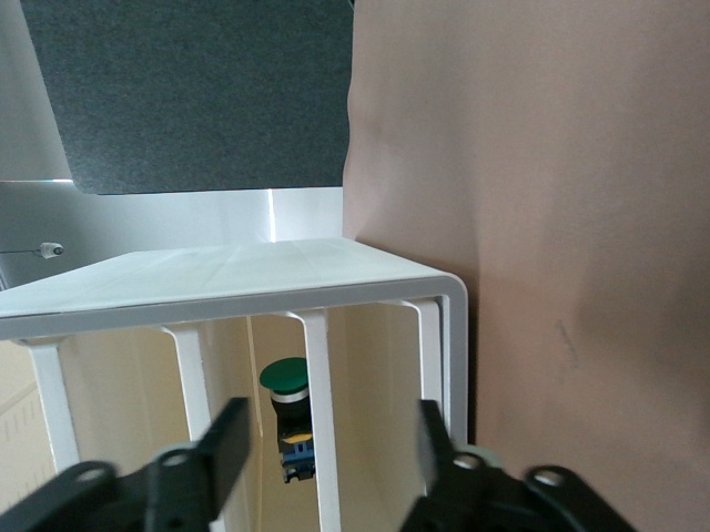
How much distance separates the camera from pixel (599, 217)? Measure in centimetres. Digits only. 14.9
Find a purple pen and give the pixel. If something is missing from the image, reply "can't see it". can't see it
Where in the image can you see a green-capped button? If something is missing from the image, reply "can't see it". (285, 384)
